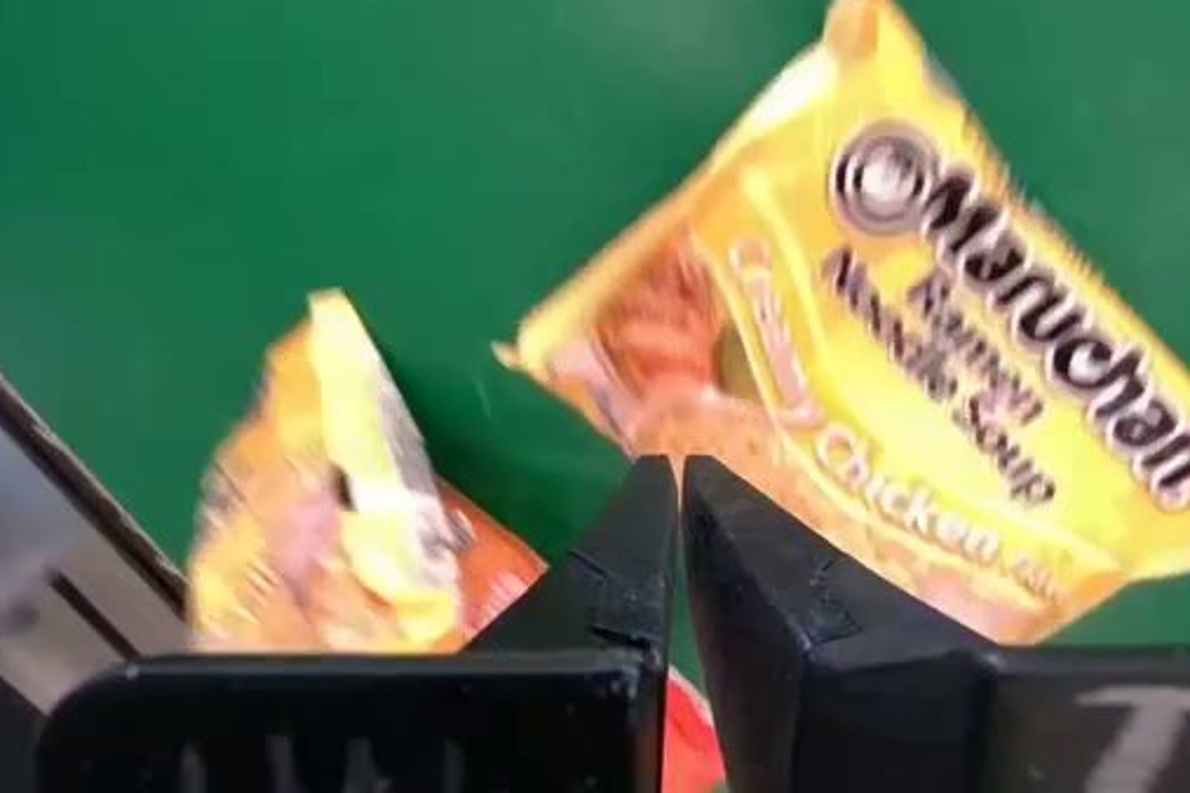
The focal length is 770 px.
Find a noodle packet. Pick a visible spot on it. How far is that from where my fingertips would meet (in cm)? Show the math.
Where the fingertips would meet: pixel (691, 497), depth: about 10.9 cm
Noodle packet: pixel (353, 559), depth: about 18.6 cm
Forward = object depth - fingertip depth = 18.6 - 10.9 = 7.7 cm
Right of the fingertips: about -7.5 cm
Down from the fingertips: about 2.8 cm
Distance = sqrt(forward^2 + right^2 + down^2) = sqrt(7.7^2 + (-7.5)^2 + 2.8^2) = 11.1 cm
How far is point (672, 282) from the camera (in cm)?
17.5
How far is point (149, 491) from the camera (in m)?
0.294
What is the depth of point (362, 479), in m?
0.200
